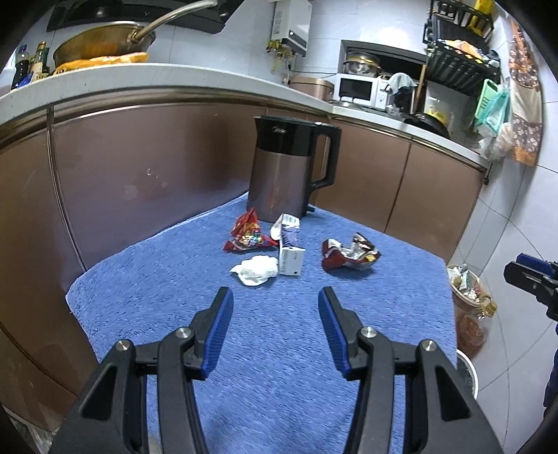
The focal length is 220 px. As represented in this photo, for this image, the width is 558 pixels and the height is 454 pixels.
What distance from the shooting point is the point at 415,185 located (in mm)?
913

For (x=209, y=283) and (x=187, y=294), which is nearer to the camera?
(x=187, y=294)

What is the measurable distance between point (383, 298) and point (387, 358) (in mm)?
301

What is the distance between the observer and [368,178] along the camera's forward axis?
3.425ft

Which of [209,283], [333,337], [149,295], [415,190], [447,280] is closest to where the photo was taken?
[333,337]

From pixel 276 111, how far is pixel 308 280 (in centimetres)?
54.3

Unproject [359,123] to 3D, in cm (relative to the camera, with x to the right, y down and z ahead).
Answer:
(43.3, -58.0, 94.7)

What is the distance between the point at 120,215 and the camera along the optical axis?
32.0 centimetres

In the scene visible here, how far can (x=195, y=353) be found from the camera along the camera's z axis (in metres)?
0.068

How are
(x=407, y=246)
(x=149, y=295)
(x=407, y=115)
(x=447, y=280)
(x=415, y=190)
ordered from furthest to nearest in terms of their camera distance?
1. (x=415, y=190)
2. (x=407, y=115)
3. (x=407, y=246)
4. (x=447, y=280)
5. (x=149, y=295)

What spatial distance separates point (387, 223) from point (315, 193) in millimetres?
451

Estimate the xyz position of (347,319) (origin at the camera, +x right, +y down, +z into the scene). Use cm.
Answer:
(3.2, 3.8, 8.7)

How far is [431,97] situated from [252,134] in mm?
1431

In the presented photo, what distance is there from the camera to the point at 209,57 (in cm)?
80.9

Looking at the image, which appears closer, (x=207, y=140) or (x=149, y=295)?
(x=149, y=295)

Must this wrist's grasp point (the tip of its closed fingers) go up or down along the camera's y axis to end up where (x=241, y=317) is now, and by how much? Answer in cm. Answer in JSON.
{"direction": "down", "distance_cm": 7.6}

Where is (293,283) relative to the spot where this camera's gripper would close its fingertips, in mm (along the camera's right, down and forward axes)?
(28, 43, 209)

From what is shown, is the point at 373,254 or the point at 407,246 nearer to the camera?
the point at 373,254

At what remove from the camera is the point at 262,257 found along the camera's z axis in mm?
340

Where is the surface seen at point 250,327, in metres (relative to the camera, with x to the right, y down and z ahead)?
(-0.032, 0.120, 0.257)

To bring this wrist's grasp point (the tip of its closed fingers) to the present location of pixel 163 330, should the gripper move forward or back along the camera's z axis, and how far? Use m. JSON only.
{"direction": "forward", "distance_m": 0.097}

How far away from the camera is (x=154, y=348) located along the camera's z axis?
0.069m

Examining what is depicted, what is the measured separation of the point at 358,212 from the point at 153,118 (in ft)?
3.614

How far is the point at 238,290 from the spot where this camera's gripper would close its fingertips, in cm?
19.5

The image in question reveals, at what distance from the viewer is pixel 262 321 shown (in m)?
0.267

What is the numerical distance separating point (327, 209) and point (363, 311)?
3.313 ft

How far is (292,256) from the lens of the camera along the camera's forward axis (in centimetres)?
33.4
